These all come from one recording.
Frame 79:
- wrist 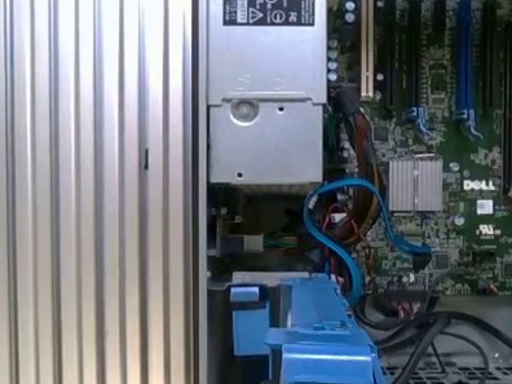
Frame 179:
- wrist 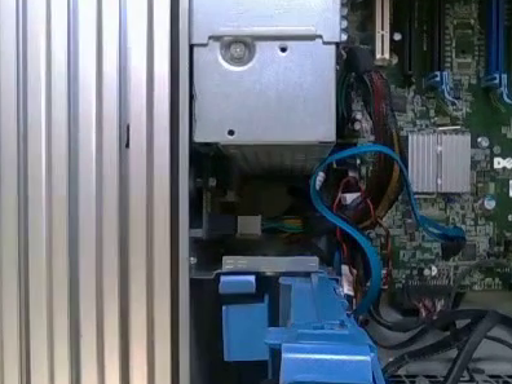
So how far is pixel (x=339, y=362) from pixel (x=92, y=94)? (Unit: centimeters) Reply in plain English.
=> My estimate is 33.7 cm.
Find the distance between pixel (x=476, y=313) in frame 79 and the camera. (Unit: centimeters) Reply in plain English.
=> Approximately 42.7 cm.
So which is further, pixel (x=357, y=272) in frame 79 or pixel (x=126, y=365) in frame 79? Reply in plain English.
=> Pixel (x=126, y=365) in frame 79 is deeper.
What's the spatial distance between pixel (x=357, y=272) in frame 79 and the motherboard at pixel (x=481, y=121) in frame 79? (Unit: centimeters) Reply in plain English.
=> They're about 18.9 cm apart.
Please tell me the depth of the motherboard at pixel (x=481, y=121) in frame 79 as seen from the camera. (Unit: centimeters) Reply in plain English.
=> About 42.3 cm from the camera.
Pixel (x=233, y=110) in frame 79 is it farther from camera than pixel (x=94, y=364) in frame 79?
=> no
